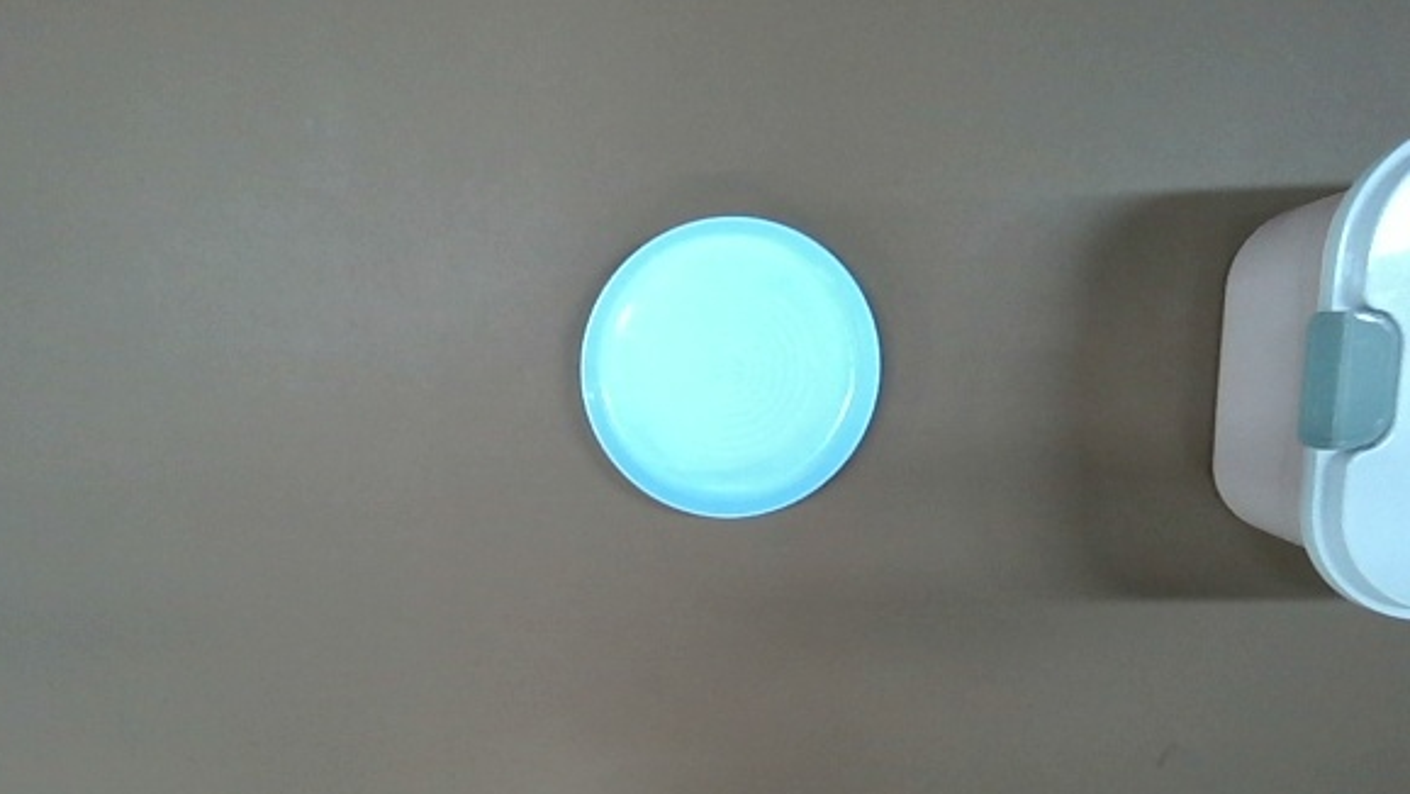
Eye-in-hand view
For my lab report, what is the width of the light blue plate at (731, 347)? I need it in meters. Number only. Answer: 0.184
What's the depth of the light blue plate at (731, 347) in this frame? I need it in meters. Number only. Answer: 0.596
